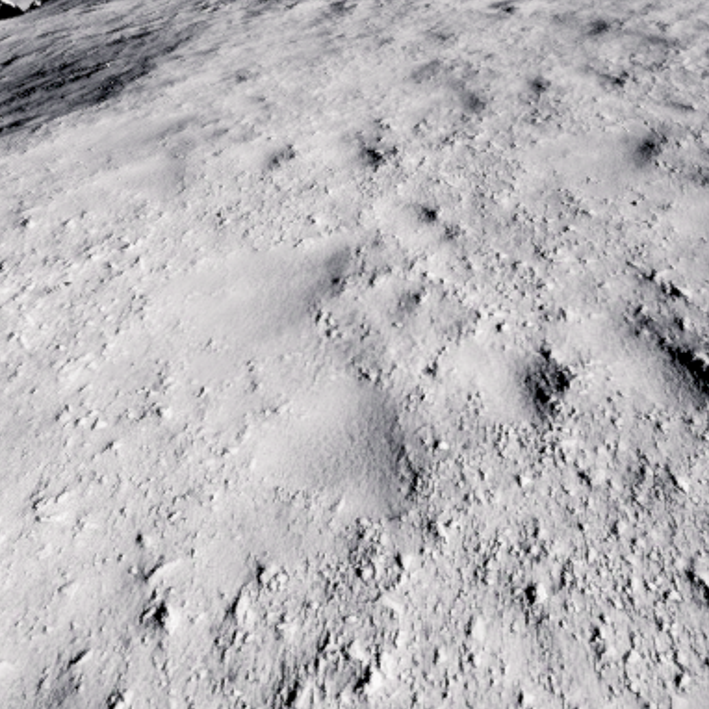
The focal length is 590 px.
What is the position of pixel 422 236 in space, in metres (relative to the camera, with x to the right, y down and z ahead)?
(0.64, -1.12, 5.41)

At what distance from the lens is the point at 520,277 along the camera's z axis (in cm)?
491

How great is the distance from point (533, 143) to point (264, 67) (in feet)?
18.1

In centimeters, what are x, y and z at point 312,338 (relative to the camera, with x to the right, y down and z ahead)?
(-30, -15, 454)

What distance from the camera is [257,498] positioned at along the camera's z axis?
371cm

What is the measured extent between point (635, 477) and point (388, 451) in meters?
1.47

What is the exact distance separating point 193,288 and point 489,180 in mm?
3243

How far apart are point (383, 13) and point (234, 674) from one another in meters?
14.5

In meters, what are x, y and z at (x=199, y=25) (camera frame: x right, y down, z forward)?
(-4.10, -8.71, 14.89)

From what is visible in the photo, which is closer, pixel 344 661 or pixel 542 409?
pixel 344 661

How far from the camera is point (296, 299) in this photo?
486cm

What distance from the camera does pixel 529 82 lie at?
8041mm

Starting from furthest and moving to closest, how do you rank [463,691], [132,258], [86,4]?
1. [86,4]
2. [132,258]
3. [463,691]

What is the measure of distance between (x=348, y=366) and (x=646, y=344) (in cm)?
217

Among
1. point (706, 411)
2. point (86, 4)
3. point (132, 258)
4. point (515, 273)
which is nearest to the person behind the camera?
point (706, 411)

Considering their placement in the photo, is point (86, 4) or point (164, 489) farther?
point (86, 4)

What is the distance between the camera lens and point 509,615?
3096 millimetres

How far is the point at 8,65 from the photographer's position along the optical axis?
14944 millimetres

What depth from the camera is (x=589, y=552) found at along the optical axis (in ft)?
10.7

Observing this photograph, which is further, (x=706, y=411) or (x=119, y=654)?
(x=706, y=411)

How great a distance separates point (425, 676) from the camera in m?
2.98

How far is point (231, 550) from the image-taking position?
352cm

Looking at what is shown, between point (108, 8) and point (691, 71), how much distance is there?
2205 centimetres
